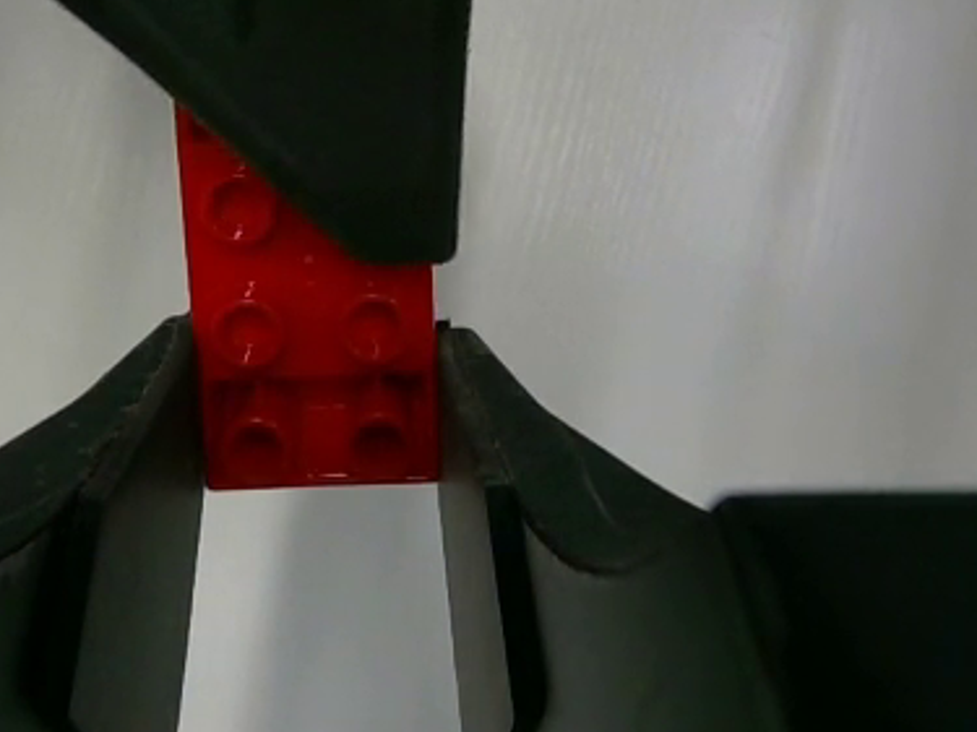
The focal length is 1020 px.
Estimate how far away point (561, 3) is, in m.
0.323
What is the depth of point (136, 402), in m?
0.110
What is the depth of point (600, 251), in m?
0.320
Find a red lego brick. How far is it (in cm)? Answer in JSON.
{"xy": [316, 337], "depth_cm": 13.0}
